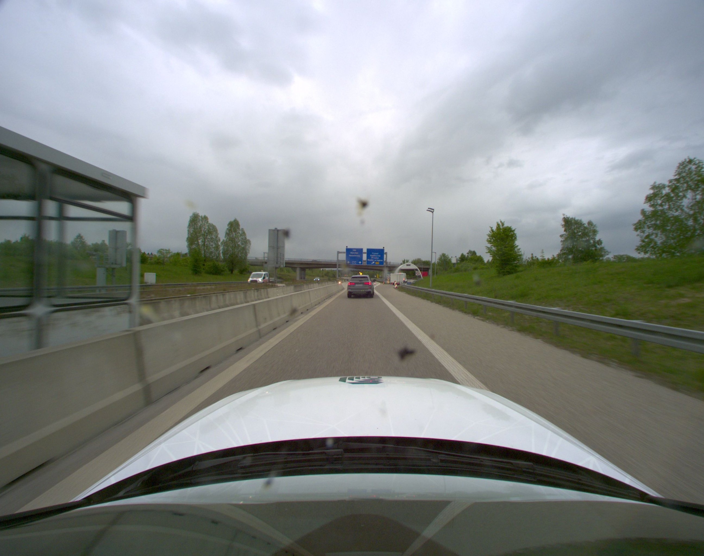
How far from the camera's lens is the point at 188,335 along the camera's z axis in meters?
4.13

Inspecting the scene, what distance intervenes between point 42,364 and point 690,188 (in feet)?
103

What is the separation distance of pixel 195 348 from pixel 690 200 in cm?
3076

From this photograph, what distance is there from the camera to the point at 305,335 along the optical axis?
23.2 ft

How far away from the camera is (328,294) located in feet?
68.4

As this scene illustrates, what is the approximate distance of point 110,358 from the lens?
2.82 metres

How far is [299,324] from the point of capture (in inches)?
348

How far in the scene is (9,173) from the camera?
8.90ft

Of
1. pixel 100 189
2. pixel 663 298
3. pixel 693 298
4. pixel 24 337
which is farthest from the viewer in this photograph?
pixel 663 298

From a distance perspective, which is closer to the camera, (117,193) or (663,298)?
(117,193)

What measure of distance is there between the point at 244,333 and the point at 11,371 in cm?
395

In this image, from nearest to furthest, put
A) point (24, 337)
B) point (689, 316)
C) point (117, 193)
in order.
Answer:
1. point (24, 337)
2. point (117, 193)
3. point (689, 316)

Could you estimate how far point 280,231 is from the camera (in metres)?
22.8

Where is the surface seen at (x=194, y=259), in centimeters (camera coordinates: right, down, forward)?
(-3095, -318, 5018)

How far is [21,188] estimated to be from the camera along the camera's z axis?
392cm

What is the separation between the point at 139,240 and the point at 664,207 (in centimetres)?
3349

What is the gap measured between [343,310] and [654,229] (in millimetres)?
26177

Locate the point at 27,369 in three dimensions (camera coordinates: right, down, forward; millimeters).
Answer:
(-2681, 746, 2143)

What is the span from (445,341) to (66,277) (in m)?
6.96

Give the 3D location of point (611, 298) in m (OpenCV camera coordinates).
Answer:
(9.91, 0.86, 10.26)

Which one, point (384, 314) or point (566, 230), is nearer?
point (384, 314)

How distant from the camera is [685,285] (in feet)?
31.3

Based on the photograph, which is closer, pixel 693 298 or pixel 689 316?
pixel 689 316
